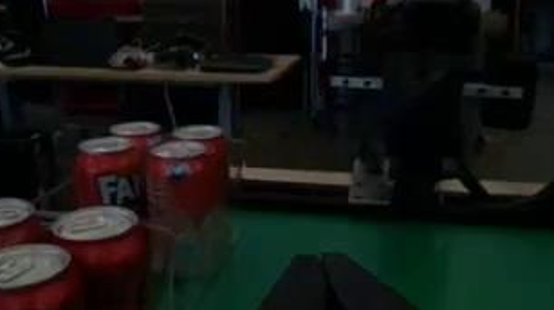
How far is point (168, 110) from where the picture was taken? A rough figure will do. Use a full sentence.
Point (168, 110) lies at roughly 2.84 meters from the camera.

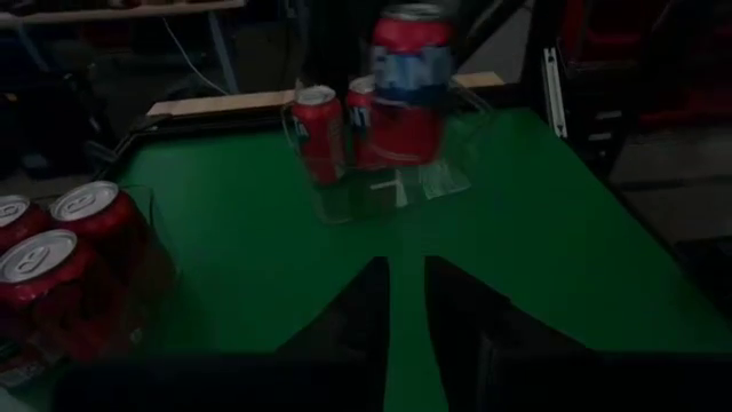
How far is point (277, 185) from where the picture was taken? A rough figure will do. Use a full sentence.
Point (277, 185) lies at roughly 0.55 meters from the camera.

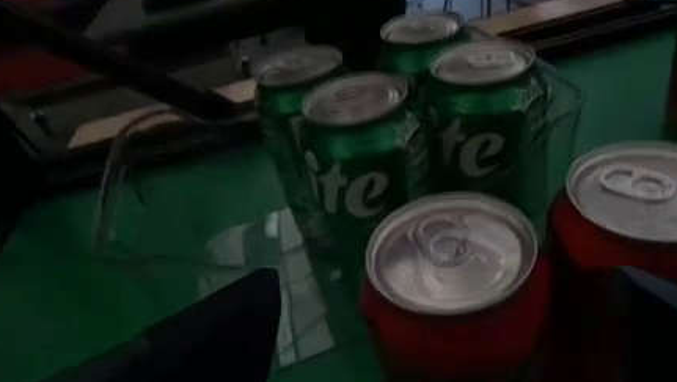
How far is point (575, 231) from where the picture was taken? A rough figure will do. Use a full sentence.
Point (575, 231) lies at roughly 0.16 meters from the camera.

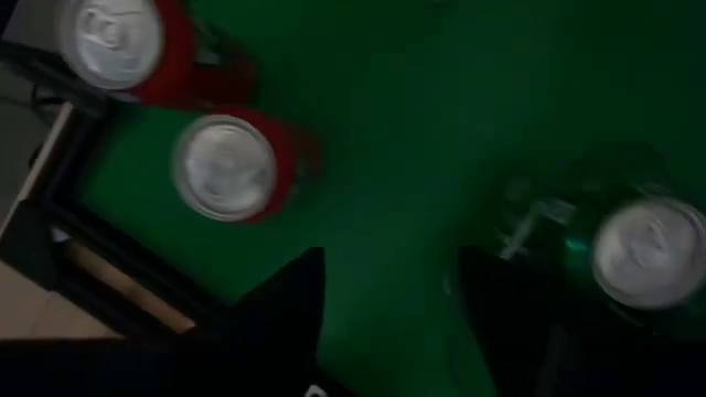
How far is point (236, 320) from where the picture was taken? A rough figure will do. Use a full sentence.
Point (236, 320) lies at roughly 0.06 meters from the camera.

